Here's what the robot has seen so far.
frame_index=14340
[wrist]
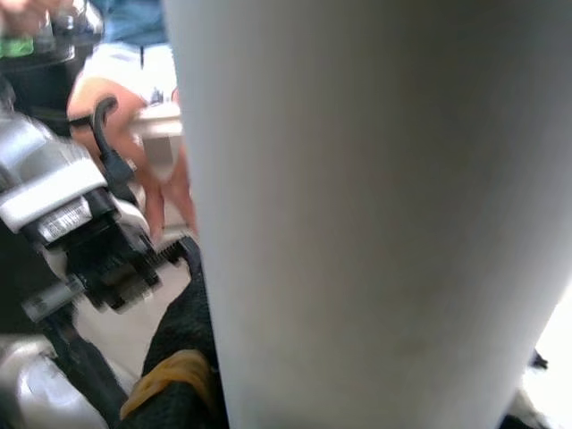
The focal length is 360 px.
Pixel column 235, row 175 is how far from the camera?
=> ~2.0 inches
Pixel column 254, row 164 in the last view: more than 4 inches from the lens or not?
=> No
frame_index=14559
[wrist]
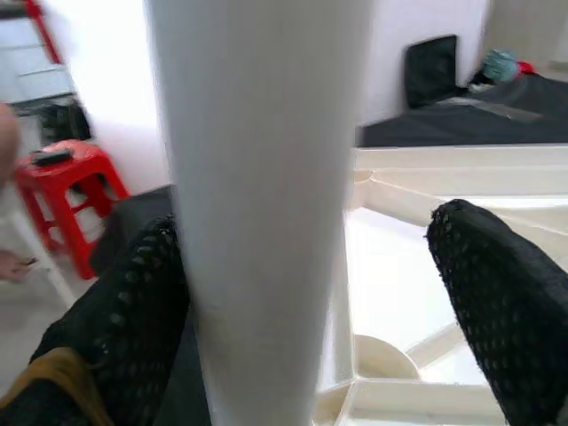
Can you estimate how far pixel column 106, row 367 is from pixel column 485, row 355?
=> ~2.8 inches
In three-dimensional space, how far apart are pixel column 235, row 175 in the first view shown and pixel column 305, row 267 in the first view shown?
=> ~0.6 inches
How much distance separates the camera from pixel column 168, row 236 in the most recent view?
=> ~3.0 inches
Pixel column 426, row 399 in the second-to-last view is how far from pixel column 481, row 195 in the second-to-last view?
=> ~1.5 inches
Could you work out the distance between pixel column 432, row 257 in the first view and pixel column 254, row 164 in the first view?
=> ~1.0 inches
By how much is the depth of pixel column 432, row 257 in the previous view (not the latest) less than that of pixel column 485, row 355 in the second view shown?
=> 1.0 inches
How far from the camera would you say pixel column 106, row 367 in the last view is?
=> ~2.2 inches
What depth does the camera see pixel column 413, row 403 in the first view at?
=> ~2.4 inches
